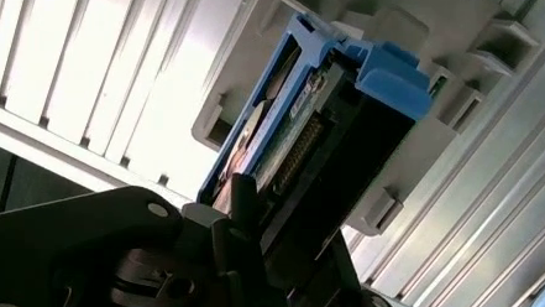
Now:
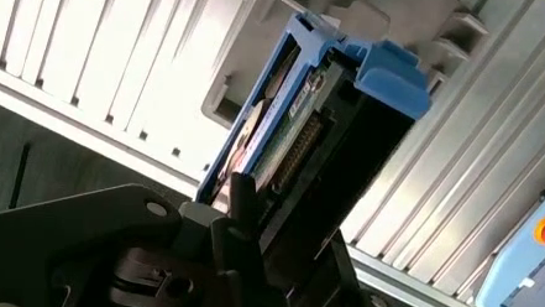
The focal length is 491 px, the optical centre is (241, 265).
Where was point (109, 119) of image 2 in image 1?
[84, 142]
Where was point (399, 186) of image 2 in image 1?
[423, 219]
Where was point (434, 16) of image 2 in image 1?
[469, 23]
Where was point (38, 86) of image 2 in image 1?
[0, 104]
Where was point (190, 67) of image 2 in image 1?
[179, 83]
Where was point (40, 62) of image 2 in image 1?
[1, 78]
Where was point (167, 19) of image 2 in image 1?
[150, 26]
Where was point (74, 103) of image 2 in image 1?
[43, 124]
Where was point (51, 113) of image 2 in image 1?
[16, 136]
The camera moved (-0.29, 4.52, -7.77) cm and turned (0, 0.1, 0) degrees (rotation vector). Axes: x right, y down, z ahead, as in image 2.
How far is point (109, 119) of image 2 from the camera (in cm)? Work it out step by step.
Match in image 1: (84, 142)
Lens distortion: small
Corrected for the turn = (84, 142) rotated by (0, -0.1, 0) degrees = (83, 142)
Disparity in x = 83 − 109 = -26 px
Pixels from centre = 83 − 241 = -158 px
Depth = (focal length × move right − pixels from centre × move ahead) ÷ disparity = (491 × (-0.29) − (-158) × (-7.77)) ÷ (-26) = (-142.39 − 1227.66) ÷ (-26) = -1370.05 ÷ (-26) = 52.7 cm
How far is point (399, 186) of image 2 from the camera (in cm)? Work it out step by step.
Match in image 1: (423, 219)
Lens distortion: small
Corrected for the turn = (423, 219) rotated by (0, -0.1, 0) degrees = (422, 219)
Disparity in y = 219 − 186 = 33 px
Pixels from centre = 219 − 265 = -46 px
Depth = (focal length × move down − pixels from centre × move ahead) ÷ disparity = (491 × 4.52 − (-46) × (-7.77)) ÷ 33 = (2219.32 − 357.42) ÷ 33 = 1861.9 ÷ 33 = 56.4 cm
